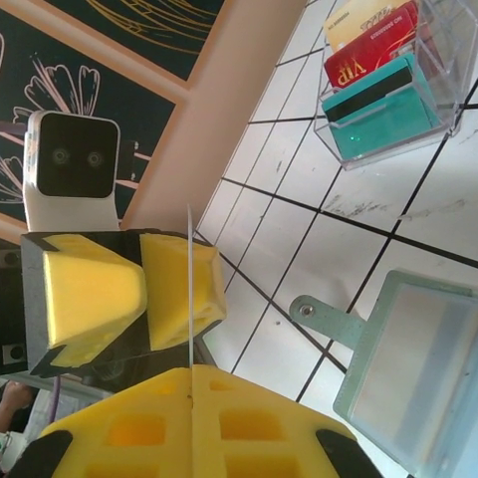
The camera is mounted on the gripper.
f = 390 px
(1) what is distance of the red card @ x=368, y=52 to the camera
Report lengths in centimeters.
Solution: About 31.0 cm
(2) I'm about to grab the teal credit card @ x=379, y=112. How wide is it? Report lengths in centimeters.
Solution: About 7.7 cm
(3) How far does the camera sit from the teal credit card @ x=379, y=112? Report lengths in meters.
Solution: About 0.302 m
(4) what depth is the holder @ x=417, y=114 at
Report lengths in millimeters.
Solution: About 278 mm
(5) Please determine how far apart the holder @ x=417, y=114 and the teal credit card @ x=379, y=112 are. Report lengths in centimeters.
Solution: About 3.0 cm
